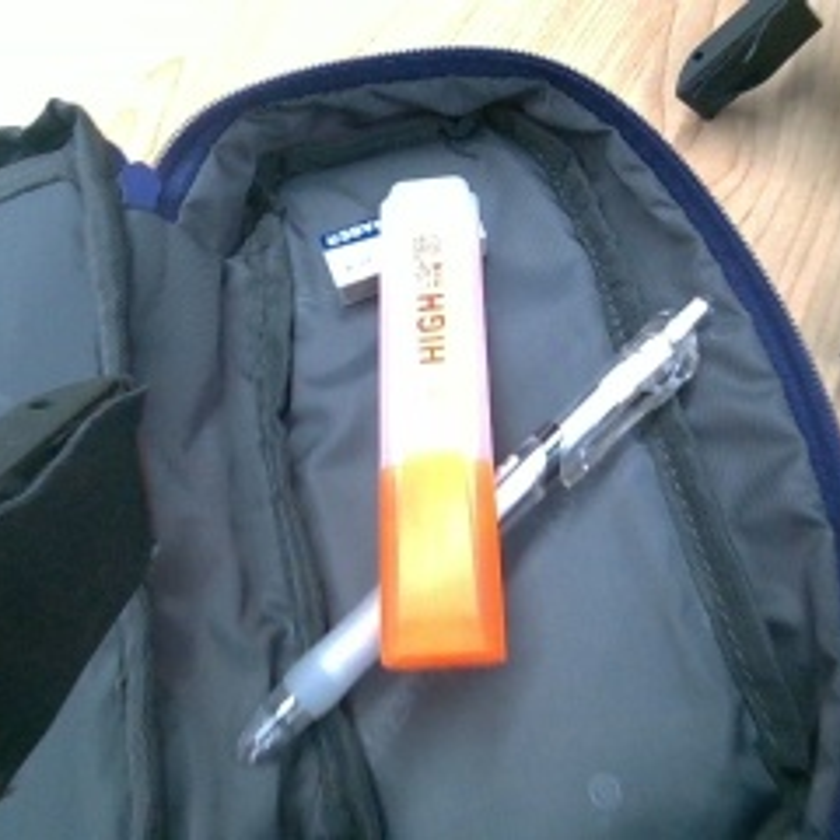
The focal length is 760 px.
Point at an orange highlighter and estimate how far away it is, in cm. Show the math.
Pixel: (439, 502)
Endpoints: (383, 423), (488, 420)
Size in the image = sqrt((488 - 383)**2 + (423 - 420)**2) = 105 px
Actual size ~ 2.2 cm
Depth = focal length * actual size / size in the image = 760 * 2.2 / 105 = 15.9 cm
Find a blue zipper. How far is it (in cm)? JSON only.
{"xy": [439, 61], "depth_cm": 19.7}
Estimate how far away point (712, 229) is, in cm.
18.8
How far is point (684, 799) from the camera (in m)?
0.156
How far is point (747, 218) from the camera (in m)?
0.227
